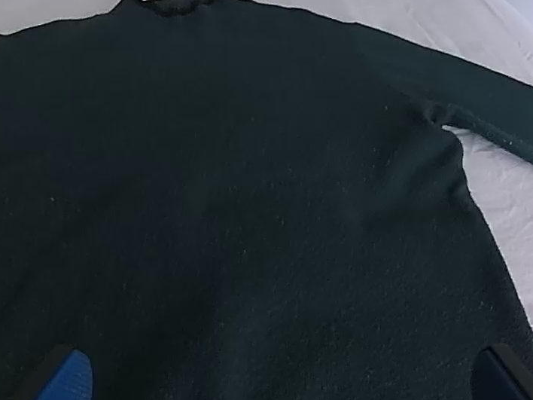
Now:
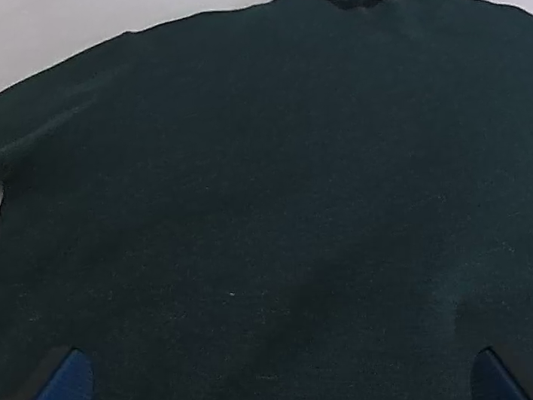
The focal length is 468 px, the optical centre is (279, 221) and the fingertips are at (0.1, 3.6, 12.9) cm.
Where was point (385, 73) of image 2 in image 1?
[181, 60]
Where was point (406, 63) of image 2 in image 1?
[199, 52]
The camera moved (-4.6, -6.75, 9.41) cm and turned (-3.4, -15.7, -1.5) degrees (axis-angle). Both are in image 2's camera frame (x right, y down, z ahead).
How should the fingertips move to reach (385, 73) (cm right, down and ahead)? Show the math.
Same point in image 1: (181, 60)
Lens distortion: too large to triangulate
Estimated depth ≈ 28.4 cm
Right of the camera ≈ 6.8 cm
Down from the camera ≈ -9.5 cm
From the fingertips = (right, down, depth) − fingertips = (6.8, -9.5, 28.4) − (0.1, 3.6, 12.9) = (6.7, -13.1, 15.5) cm
Between the fingers? no
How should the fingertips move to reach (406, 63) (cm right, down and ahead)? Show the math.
Same point in image 1: (199, 52)
Lens distortion: too large to triangulate
Estimated depth ≈ 28.8 cm
Right of the camera ≈ 8.4 cm
Down from the camera ≈ -10.4 cm
From the fingertips = (right, down, depth) − fingertips = (8.4, -10.4, 28.8) − (0.1, 3.6, 12.9) = (8.3, -14.0, 15.9) cm
Between the fingers? no
